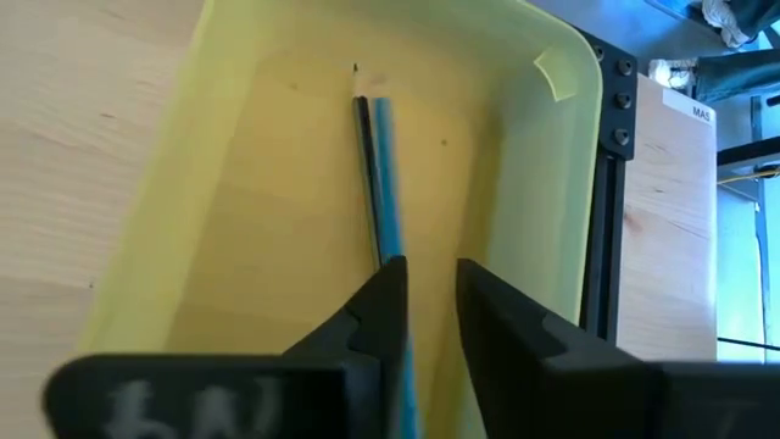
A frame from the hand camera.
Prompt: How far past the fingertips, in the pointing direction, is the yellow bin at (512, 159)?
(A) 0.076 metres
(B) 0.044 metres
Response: A

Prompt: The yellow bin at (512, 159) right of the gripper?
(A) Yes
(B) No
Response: A

